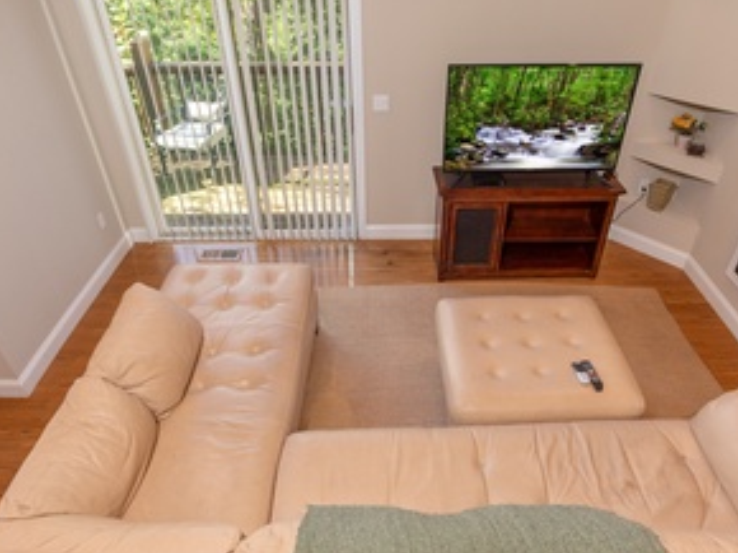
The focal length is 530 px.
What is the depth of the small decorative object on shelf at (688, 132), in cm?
323.8
